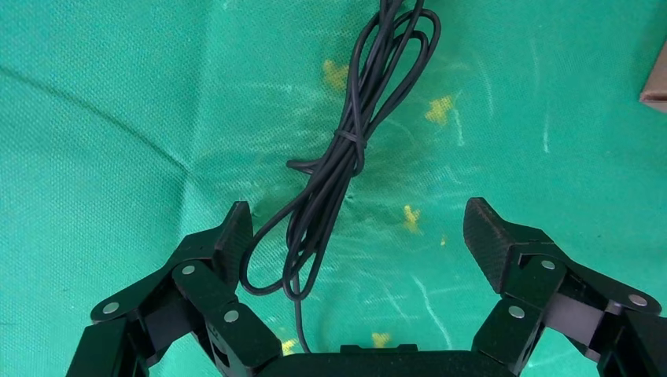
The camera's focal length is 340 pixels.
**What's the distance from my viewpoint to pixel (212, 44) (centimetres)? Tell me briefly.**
From where the picture was taken, pixel (212, 44) is about 14 cm away.

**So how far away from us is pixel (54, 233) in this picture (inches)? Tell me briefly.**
Seen from the camera, pixel (54, 233) lies at a depth of 6 in.

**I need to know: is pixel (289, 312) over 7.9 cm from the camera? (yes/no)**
Yes.

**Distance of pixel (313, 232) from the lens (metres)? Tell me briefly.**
Looking through the camera, pixel (313, 232) is about 0.15 m away.

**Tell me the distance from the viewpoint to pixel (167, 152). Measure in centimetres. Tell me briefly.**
Pixel (167, 152) sits 15 cm from the camera.

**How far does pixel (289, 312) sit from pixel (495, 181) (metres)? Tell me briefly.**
distance from pixel (495, 181) to pixel (289, 312) is roughly 0.14 m

